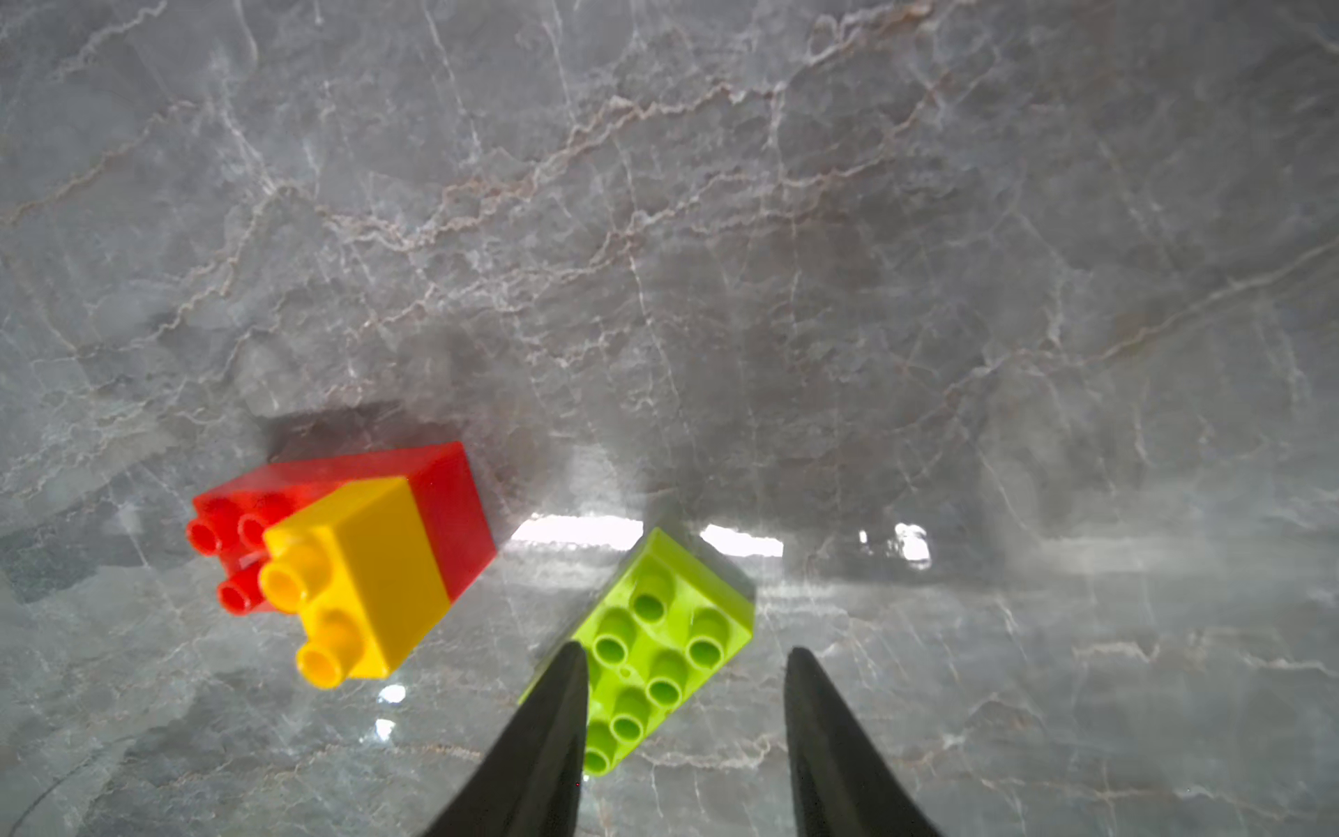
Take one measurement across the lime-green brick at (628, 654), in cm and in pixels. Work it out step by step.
True size ~ 2.9 cm
Edge pixels: (585, 619), (685, 700)
Size in pixels = sqrt((685 - 585)**2 + (700 - 619)**2) = 129 px
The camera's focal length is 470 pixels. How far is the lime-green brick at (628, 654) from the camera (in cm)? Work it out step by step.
Distance = focal length * true size / size in pixels = 470 * 2.9 / 129 = 10.6 cm
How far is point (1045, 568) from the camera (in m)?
0.10
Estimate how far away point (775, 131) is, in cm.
8.7
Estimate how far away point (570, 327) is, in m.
0.10
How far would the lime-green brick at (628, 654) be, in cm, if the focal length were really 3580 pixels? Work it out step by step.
Distance = focal length * true size / size in pixels = 3580 * 2.9 / 129 = 80.5 cm
